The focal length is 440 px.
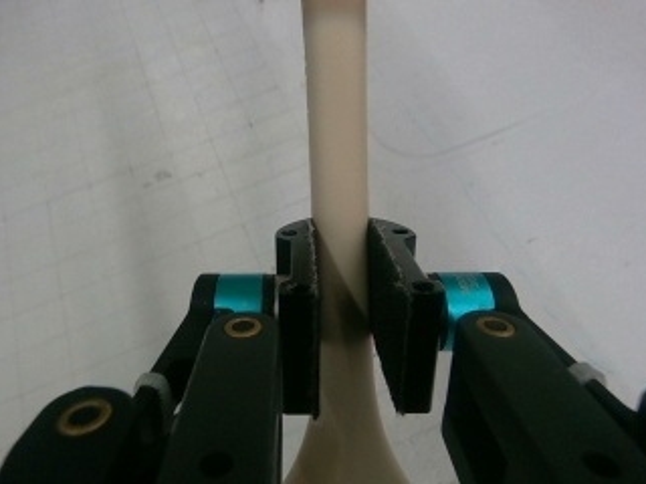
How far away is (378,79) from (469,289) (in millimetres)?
201

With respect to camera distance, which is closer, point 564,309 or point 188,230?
point 564,309

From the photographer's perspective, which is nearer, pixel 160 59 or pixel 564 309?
pixel 564 309

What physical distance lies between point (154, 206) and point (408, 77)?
15.9 cm

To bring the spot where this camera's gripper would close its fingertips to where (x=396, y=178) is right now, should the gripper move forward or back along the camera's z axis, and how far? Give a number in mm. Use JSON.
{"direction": "forward", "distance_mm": 111}

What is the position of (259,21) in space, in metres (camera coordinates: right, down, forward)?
(-0.042, -0.144, 0.282)

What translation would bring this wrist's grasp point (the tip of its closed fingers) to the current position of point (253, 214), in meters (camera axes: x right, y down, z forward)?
(-0.037, -0.020, 0.105)

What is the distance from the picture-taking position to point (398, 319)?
0.081 metres

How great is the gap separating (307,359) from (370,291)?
30 mm

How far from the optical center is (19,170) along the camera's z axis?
0.238m

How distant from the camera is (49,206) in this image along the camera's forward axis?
0.741 ft

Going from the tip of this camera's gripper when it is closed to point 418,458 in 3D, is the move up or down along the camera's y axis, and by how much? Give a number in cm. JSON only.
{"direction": "down", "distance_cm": 7.6}

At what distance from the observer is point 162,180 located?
0.230m

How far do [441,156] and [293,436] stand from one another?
15.1cm

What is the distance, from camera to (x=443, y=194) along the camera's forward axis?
21.9 centimetres

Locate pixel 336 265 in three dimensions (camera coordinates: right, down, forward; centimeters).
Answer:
(0.3, 0.5, 10.1)

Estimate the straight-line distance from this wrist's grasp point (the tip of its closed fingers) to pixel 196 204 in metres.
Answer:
0.131

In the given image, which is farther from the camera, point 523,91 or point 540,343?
point 523,91

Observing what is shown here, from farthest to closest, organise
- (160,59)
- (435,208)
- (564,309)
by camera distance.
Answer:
(160,59) > (435,208) > (564,309)

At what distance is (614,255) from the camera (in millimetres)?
201

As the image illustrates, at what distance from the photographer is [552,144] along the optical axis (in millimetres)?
229

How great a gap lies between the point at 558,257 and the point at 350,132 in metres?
0.147

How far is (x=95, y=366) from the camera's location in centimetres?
18.8

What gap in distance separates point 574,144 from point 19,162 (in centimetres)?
30.1

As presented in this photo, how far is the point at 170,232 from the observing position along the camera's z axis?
0.216m

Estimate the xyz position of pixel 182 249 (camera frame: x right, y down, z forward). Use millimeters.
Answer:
(-69, 3, 211)

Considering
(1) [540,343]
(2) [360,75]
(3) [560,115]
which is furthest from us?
(3) [560,115]
